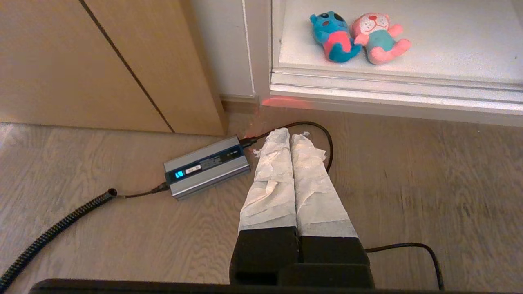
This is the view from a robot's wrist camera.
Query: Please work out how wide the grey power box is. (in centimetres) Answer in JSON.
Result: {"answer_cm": 10.8}
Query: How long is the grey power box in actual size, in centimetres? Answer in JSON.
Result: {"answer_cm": 21.7}
